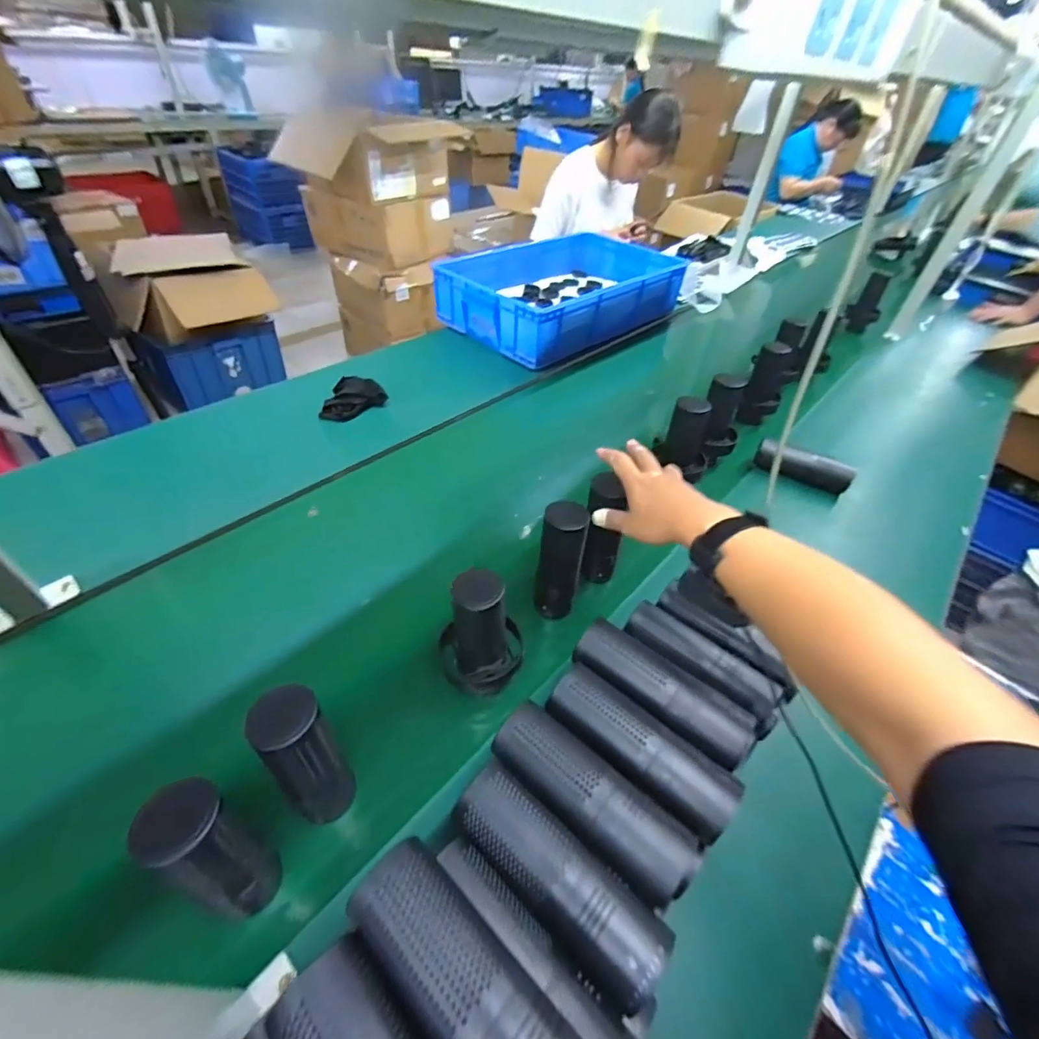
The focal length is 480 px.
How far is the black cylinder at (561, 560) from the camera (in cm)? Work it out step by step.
Edges: (568, 500), (553, 619)
Physical size ≈ 15.4 cm
Apparent size = √((568 − 553)² + (619 − 500)²) = 120 px
Depth = focal length × physical size ÷ apparent size = 480 × 15.4 ÷ 120 = 61.6 cm
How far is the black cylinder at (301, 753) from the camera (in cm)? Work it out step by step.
Edges: (269, 690), (332, 822)
Physical size ≈ 13.0 cm
Apparent size = √((332 − 269)² + (822 − 690)²) = 146 px
Depth = focal length × physical size ÷ apparent size = 480 × 13.0 ÷ 146 = 42.7 cm
